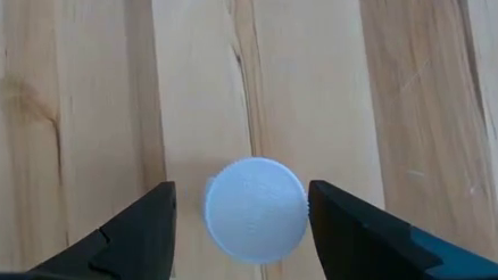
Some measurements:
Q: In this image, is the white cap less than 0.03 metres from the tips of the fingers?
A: Yes
